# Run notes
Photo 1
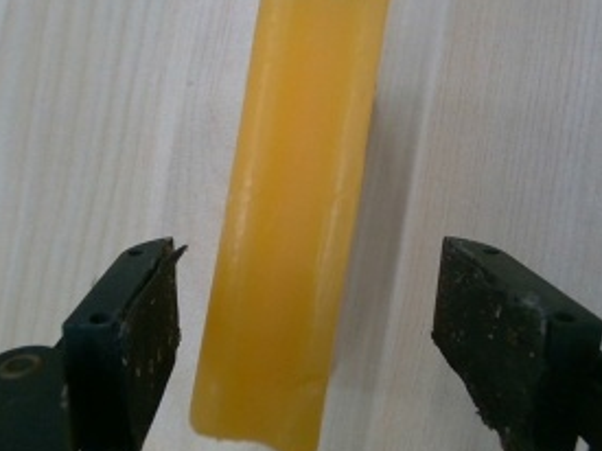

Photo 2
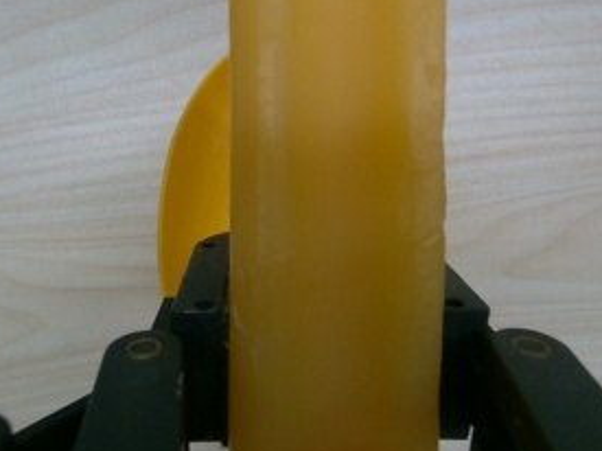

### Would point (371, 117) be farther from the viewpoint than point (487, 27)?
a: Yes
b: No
b

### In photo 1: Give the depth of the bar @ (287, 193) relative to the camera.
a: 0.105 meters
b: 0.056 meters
a

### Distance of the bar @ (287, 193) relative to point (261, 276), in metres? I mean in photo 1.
0.019 meters

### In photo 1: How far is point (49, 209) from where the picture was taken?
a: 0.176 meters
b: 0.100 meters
a

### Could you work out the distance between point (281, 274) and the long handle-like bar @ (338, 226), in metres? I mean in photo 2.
0.010 meters

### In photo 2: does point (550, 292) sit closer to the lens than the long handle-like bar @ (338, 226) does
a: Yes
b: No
b

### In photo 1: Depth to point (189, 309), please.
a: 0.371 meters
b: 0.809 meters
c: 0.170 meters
c

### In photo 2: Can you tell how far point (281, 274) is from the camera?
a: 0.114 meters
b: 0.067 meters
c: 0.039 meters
b

